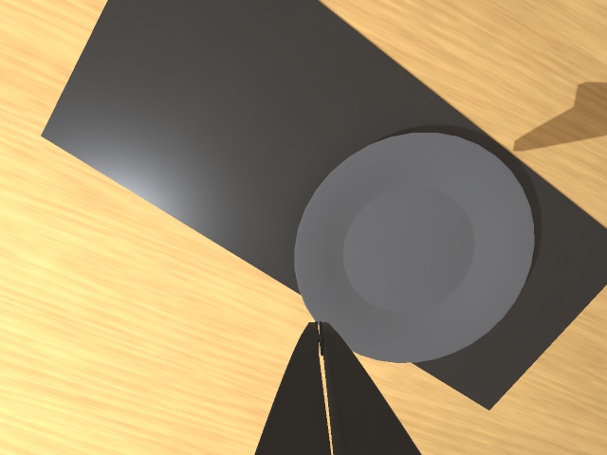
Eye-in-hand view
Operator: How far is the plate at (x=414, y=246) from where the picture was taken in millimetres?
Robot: 376 millimetres
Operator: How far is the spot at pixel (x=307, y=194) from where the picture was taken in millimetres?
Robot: 362 millimetres
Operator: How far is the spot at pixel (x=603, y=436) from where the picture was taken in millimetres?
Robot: 458 millimetres
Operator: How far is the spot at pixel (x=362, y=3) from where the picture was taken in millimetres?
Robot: 322 millimetres
